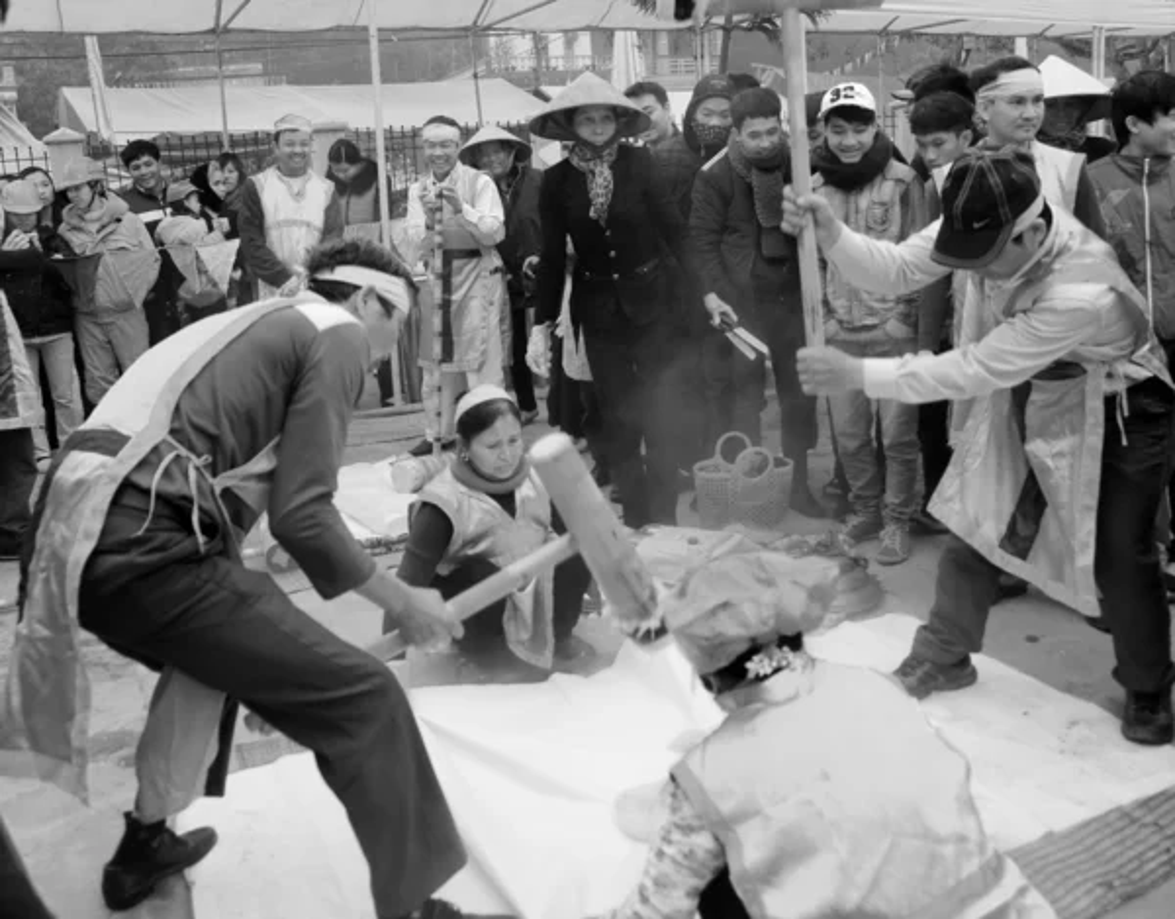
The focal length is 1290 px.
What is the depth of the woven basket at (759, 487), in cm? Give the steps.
Endpoints: (760, 446), (760, 528)
Real size ≈ 34.5 cm
Size in the image = 528 − 446 = 82 px
Depth = focal length × real size ÷ size in the image = 1290 × 34.5 ÷ 82 = 542.7 cm
